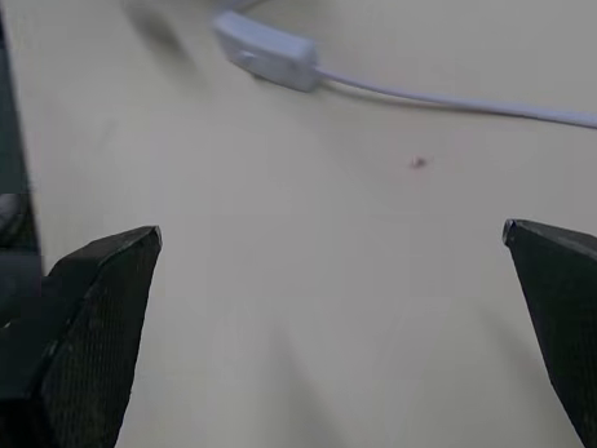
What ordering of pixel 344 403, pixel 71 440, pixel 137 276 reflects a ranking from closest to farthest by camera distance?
pixel 71 440
pixel 137 276
pixel 344 403

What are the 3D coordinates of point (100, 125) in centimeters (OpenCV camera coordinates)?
(-10.1, -5.0, 25.5)

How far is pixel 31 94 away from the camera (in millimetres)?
274

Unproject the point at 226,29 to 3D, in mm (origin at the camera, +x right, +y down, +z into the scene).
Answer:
(-36, -97, 247)

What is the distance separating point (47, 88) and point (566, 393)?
28.3 centimetres

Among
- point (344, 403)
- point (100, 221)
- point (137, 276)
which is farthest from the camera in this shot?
point (100, 221)

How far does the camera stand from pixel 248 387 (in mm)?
175

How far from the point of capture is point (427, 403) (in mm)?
161

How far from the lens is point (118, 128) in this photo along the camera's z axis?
0.252m

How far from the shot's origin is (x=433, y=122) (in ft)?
0.742

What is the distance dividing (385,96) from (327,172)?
0.164 ft

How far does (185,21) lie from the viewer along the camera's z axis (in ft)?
0.927

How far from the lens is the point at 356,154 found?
0.733 feet

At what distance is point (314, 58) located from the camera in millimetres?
236

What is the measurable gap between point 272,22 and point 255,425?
20.4cm

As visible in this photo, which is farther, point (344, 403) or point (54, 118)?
point (54, 118)

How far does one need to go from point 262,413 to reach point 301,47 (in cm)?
15.6

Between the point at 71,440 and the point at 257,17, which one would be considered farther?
the point at 257,17

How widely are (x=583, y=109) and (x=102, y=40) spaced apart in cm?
25.2

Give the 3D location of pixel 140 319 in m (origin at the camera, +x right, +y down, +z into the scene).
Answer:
(-0.028, 0.017, 0.091)

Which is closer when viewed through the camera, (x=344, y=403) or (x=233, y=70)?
(x=344, y=403)

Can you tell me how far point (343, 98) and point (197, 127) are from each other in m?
0.072

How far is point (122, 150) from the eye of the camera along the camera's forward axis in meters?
0.245
